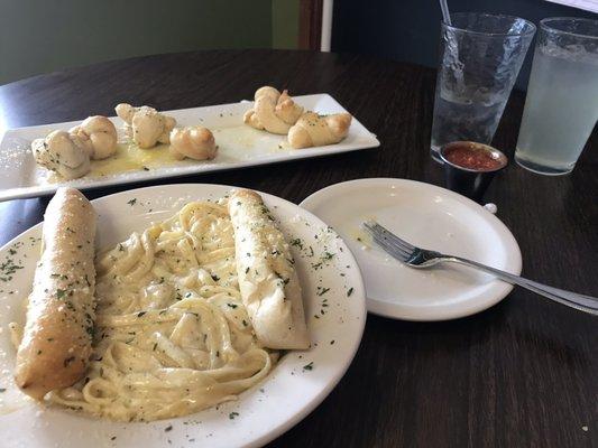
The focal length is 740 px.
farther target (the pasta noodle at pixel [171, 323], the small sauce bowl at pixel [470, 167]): The small sauce bowl.
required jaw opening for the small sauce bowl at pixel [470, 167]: 5.4 cm.
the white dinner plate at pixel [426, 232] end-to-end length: 18.6 cm.
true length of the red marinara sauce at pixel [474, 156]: 5.7 cm.
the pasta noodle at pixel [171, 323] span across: 15.7 cm.
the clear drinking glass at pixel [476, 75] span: 15.3 cm.
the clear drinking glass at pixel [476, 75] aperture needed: 7.4 cm.
